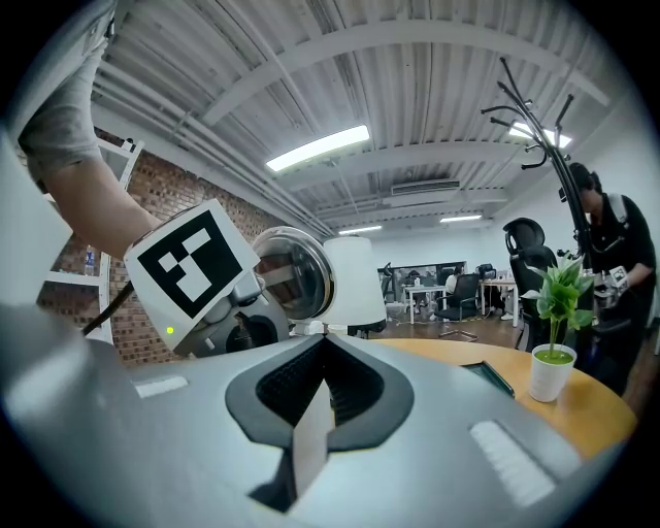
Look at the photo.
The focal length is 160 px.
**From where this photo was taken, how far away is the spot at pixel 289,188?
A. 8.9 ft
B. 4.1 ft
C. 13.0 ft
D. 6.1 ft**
A

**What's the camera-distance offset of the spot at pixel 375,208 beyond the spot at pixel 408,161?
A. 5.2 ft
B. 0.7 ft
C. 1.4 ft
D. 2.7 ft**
A

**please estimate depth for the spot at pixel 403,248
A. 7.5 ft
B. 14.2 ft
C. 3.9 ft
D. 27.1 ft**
B

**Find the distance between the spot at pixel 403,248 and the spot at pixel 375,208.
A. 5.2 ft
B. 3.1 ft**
A

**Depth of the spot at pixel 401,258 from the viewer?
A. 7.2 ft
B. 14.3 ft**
B

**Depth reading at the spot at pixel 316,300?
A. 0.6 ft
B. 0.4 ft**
A

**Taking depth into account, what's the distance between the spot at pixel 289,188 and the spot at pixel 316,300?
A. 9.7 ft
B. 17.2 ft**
A

